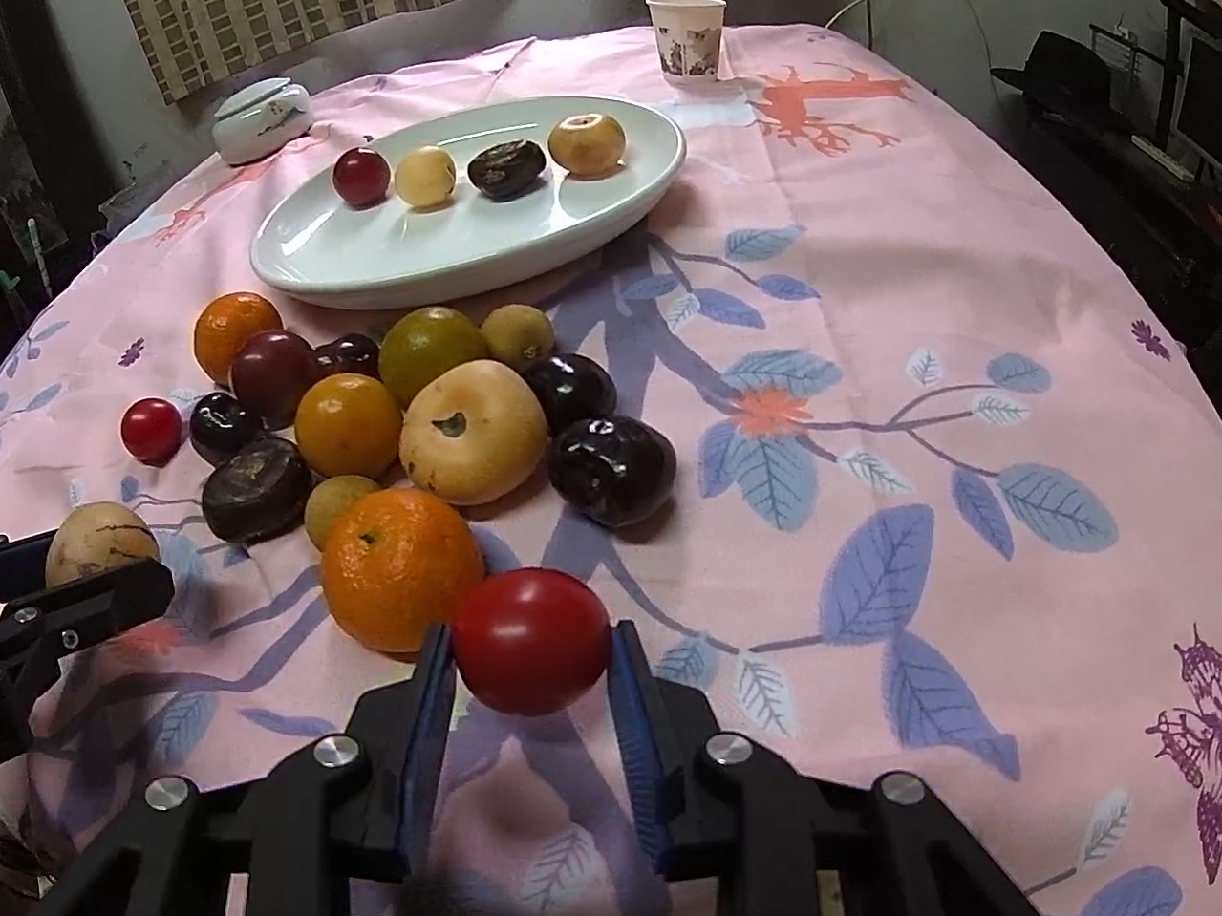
- Ranking the red tomato at <529, 632> and the dark brown fruit at <503, 171> by distance from the camera, which comes out farther? Format: JSON
- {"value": "dark brown fruit"}
- Ranking the golden fruit at <476, 430> and the white oval plate at <316, 248> by distance from the camera, which comes out farther? Format: JSON
- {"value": "white oval plate"}
- How far should the jaws open to grab the golden fruit at <476, 430>? Report lengths in metres. Format: JSON
- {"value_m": 0.044}
- Judging by the image, how wide do you think the red tomato at <529, 632> is? Report lengths in metres. Format: JSON
- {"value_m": 0.030}
